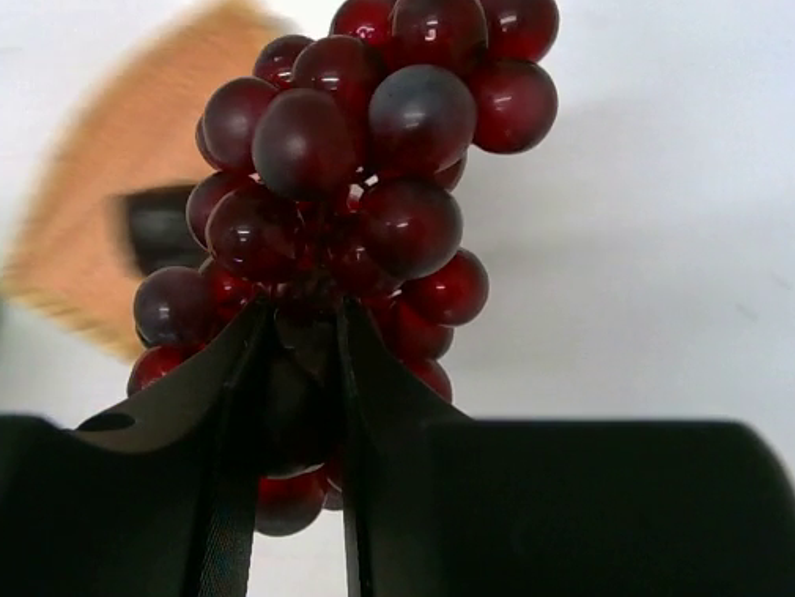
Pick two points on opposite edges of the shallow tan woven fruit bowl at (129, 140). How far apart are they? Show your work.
True span ~ 21.1 cm
Opposite edges: (63, 325), (205, 2)
Span in the image = sqrt((205 - 63)**2 + (325 - 2)**2) = 353 px
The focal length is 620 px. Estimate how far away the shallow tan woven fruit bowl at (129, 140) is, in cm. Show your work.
Depth = focal length * true span / span in the image = 620 * 21.1 / 353 = 37.1 cm
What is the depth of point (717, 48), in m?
0.30
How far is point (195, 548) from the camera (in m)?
0.07
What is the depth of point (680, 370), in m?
0.34
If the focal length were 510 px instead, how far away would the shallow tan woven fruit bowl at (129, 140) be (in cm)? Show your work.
Depth = focal length * true span / span in the image = 510 * 21.1 / 353 = 30.5 cm
